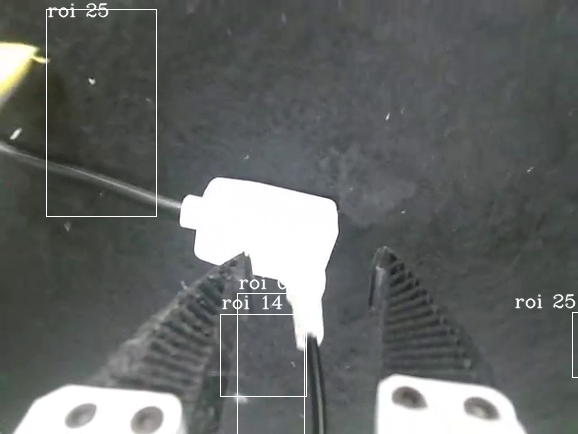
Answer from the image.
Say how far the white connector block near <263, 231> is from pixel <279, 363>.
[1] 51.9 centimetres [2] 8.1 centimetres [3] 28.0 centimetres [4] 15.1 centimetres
2
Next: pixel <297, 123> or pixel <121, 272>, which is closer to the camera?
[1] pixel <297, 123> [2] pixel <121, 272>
1
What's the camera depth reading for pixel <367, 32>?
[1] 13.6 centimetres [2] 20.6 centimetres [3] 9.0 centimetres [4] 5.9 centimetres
1
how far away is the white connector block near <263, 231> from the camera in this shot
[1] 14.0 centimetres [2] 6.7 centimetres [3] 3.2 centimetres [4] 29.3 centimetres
1
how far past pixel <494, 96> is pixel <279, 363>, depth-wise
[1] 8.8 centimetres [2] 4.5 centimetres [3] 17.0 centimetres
2
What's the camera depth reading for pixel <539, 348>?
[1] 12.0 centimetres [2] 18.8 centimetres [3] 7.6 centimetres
2
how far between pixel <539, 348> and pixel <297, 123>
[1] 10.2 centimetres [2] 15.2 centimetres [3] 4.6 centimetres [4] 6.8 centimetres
2
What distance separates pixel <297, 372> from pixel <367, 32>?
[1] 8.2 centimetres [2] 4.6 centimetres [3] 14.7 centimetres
3
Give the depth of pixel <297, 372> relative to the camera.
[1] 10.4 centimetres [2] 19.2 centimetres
2
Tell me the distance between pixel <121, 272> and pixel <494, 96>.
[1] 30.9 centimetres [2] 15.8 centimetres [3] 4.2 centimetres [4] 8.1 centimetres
2
